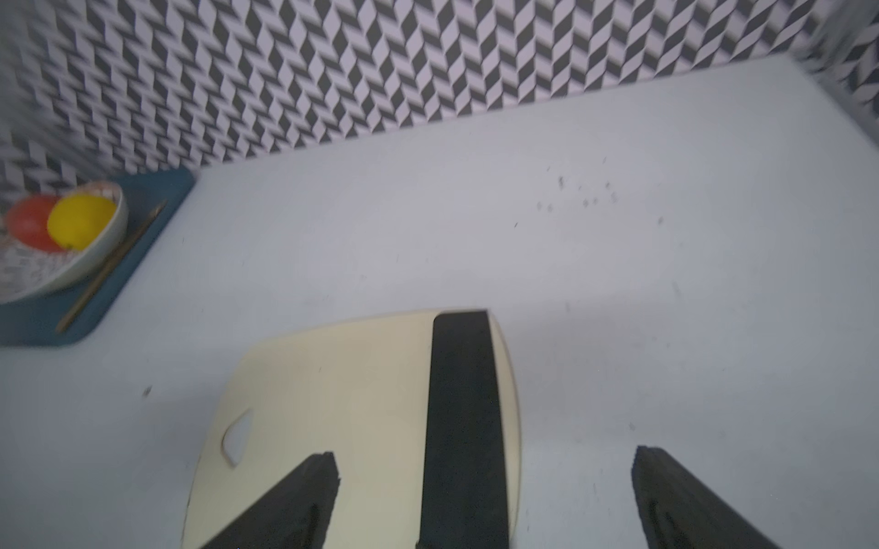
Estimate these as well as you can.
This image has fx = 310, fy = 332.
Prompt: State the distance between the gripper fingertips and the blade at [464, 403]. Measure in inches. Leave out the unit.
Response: 6.6

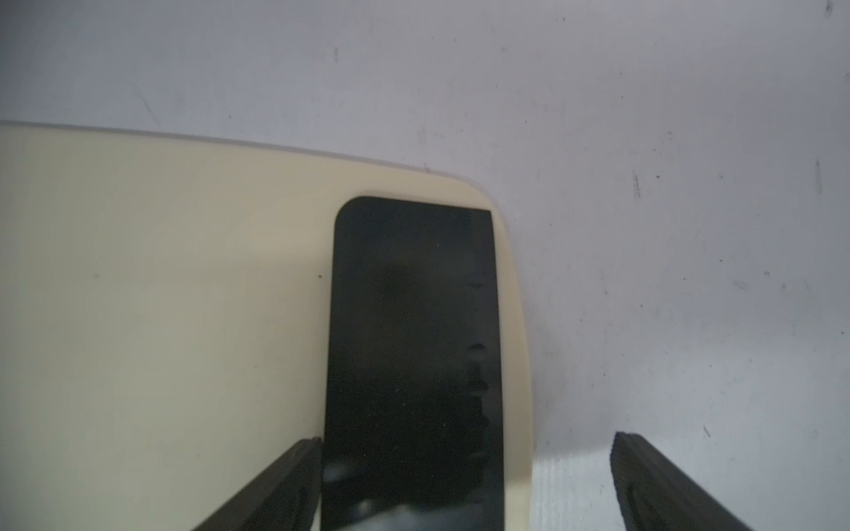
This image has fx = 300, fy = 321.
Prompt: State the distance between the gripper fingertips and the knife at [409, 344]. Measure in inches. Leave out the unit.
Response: 1.2

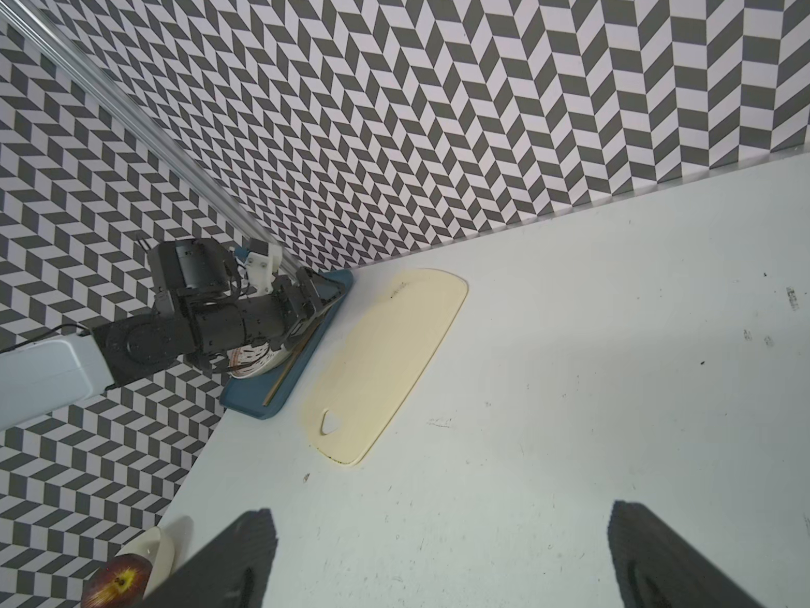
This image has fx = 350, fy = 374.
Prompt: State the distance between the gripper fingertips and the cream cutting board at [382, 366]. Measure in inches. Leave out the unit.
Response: 14.1

